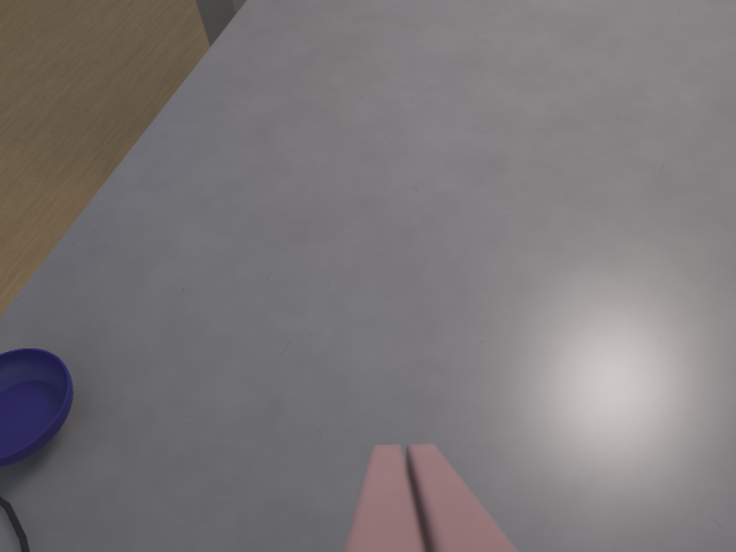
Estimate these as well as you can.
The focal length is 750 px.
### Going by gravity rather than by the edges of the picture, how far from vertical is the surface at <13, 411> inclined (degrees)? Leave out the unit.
90

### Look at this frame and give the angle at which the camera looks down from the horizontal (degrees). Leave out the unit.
48

